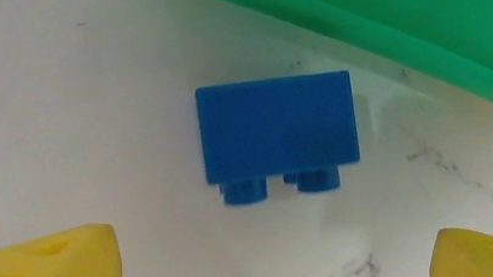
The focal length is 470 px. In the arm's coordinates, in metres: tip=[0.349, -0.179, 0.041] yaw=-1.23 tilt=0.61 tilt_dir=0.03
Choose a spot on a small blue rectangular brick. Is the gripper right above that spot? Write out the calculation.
Small blue rectangular brick: at (276, 127)
Going straight down, the gripper lands at: (253, 223)
Gap right in the picture: about -0.001 m
Gap up in the picture: about 0.025 m
Picture right, in the arm's axes = (cos(yaw), sin(yaw)) = (cos(-1.23), sin(-1.23)) = (0.334, -0.942)
Picture up, in the arm's axes = (-sin(yaw), cos(yaw)) = (0.942, 0.334)
Move = gap right * picture right + gap up * picture up = -0.001 * (0.334, -0.942) + 0.025 * (0.942, 0.334) = (0.023, 0.009) m
Goal = tip + move = (0.349, -0.179) + (0.023, 0.009) = (0.372, -0.170) m
Distance to move = sqrt(0.023^2 + 0.009^2) = 0.025 m
Lined up (within 0.02 m)? 0.025 >= 0.02, so no
